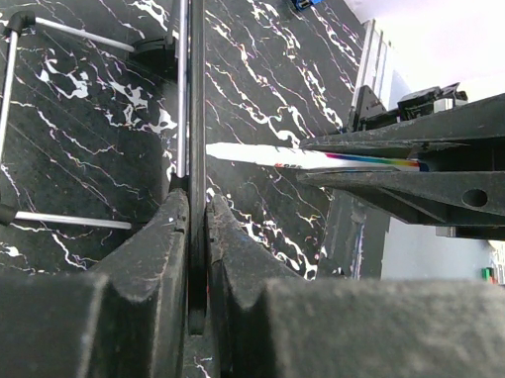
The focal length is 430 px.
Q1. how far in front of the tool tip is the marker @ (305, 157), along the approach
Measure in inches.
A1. 2.1 inches

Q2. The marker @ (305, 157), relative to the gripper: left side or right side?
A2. right

